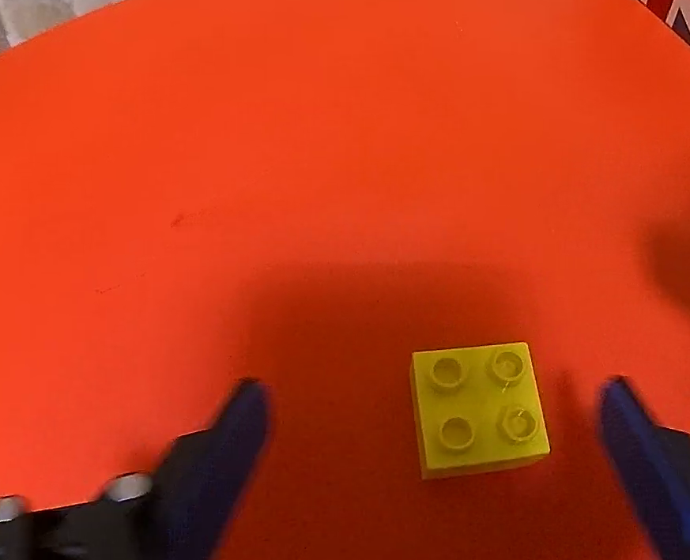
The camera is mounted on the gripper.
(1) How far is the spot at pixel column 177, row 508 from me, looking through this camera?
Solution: Around 0.07 metres
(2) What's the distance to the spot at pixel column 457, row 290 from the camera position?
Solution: Around 0.15 metres
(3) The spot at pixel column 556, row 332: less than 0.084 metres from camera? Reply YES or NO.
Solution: NO
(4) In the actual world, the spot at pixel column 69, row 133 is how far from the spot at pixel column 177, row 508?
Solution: Around 0.21 metres
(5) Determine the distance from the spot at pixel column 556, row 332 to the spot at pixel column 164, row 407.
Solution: Around 0.13 metres
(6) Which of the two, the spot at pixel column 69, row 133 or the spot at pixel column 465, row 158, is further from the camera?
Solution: The spot at pixel column 69, row 133
